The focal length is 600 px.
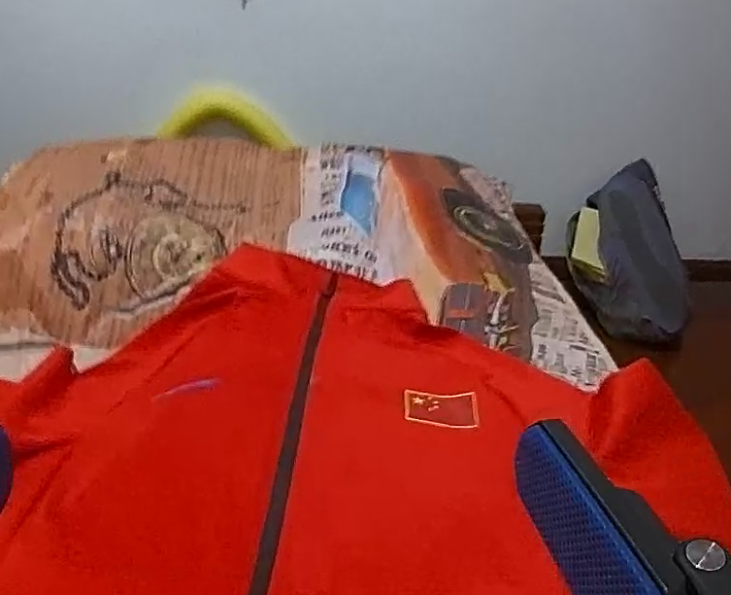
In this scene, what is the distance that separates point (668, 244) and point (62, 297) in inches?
58.01

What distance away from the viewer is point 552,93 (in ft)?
4.92

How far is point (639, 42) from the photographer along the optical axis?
1427mm

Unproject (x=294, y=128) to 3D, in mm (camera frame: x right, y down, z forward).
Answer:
(-181, -444, 1530)

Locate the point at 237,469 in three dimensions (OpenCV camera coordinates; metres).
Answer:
(-0.084, 0.118, 0.391)

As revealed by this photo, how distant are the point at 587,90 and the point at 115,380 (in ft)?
4.68

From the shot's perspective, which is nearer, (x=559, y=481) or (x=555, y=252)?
(x=559, y=481)

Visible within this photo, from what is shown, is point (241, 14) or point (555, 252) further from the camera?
point (555, 252)

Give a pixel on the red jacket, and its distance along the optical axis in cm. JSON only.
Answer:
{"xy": [279, 541], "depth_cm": 34.2}

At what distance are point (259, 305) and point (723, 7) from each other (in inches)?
64.34

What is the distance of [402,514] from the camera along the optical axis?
1.196 feet

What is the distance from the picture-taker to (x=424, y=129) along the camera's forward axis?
5.071ft

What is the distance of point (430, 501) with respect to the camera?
37.6cm

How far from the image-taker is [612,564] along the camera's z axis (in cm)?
8.2

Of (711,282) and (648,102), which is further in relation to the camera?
(711,282)

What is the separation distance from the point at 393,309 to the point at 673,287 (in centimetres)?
118.7

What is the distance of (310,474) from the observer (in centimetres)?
39.0

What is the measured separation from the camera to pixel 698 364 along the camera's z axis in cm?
143.0
